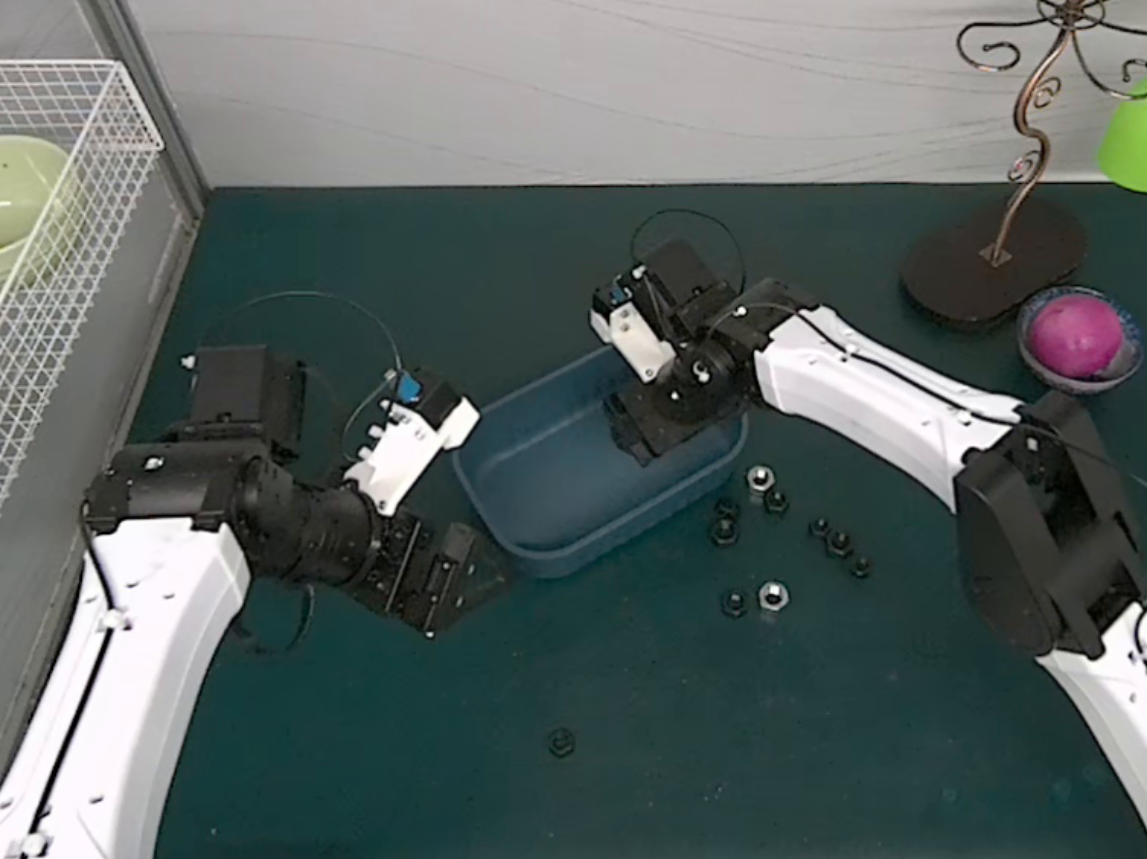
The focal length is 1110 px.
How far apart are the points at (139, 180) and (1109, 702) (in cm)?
72.1
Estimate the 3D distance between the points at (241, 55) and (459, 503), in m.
0.518
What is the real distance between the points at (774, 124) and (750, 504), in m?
0.423
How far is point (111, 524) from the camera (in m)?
0.529
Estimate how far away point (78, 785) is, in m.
0.432
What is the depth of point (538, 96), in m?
1.169
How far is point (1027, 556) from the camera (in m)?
0.603
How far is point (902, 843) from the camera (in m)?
0.819
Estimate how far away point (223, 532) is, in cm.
53.4
